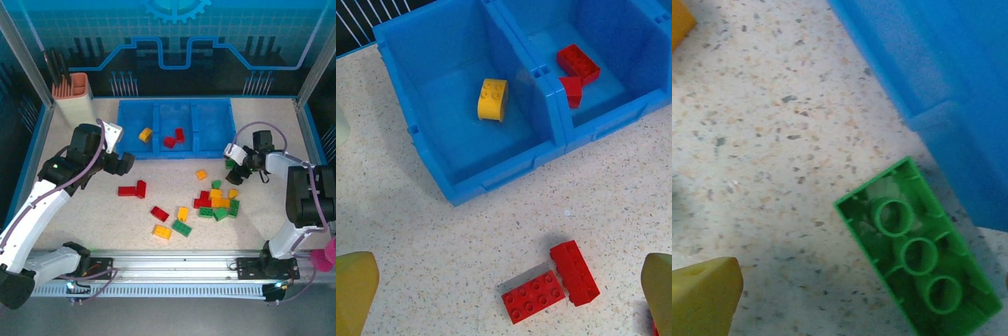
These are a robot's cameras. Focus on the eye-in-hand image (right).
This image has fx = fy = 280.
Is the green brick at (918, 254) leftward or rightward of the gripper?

right

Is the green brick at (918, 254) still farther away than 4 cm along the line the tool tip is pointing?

No

